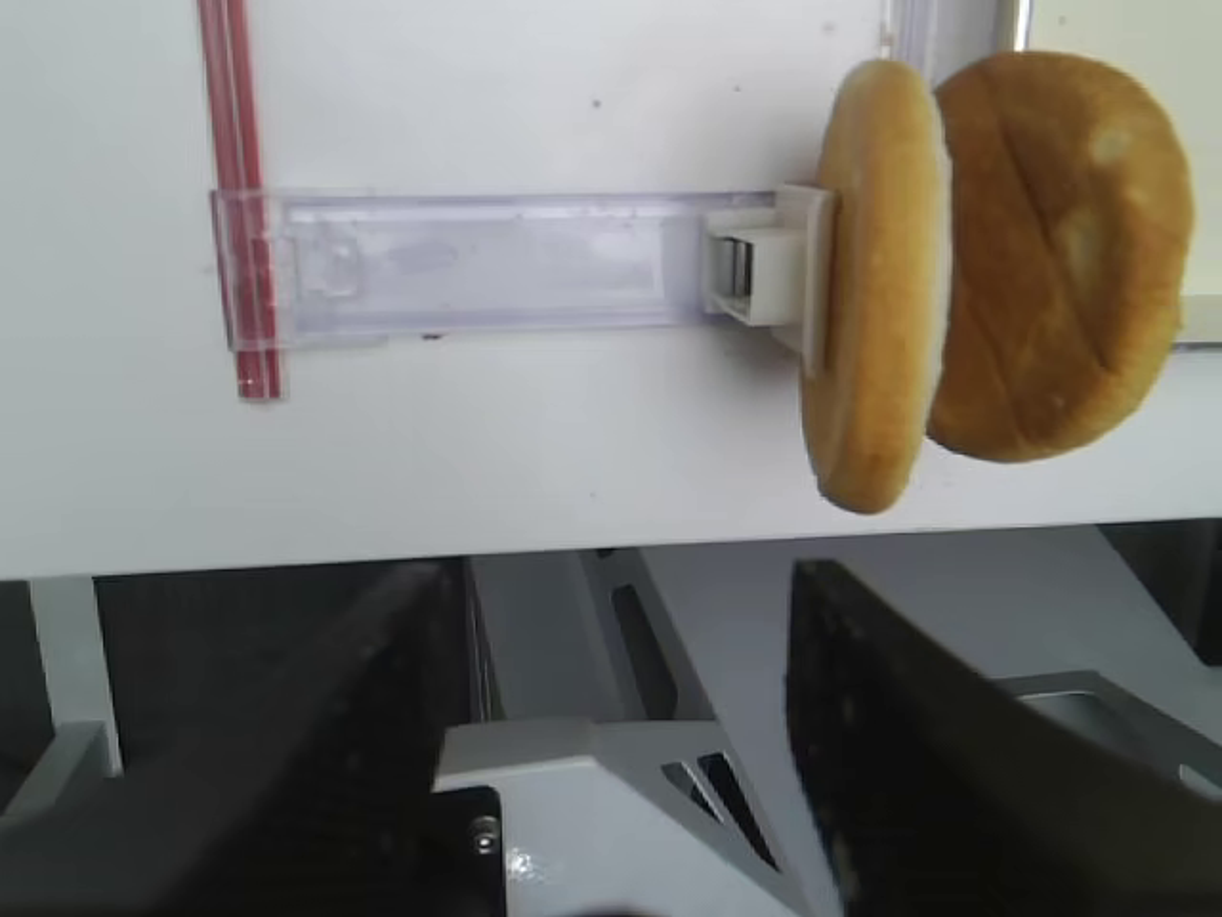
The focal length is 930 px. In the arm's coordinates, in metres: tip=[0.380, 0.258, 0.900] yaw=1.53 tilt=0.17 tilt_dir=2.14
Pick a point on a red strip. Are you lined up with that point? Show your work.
Red strip: pixel (252, 272)
Going straight down, the gripper lands at: (540, 379)
Gap right in the image ≈ -0.071 m
Gap up in the image ≈ 0.030 m
Image right, in the arm's axes = (cos(yaw), sin(yaw)) = (cos(1.53), sin(1.53)) = (0.041, 0.999)
Image up, in the arm's axes = (-sin(yaw), cos(yaw)) = (-0.999, 0.041)
Move = gap right · image right + gap up · image up = -0.071 · (0.041, 0.999) + 0.030 · (-0.999, 0.041) = (-0.033, -0.070) m
Goal = tip + move = (0.380, 0.258) + (-0.033, -0.070) = (0.347, 0.188) m
Distance to move = √((-0.033)² + (-0.070)²) = 0.077 m
Lined up (within 0.02 m)? 0.077 ≥ 0.02, so no
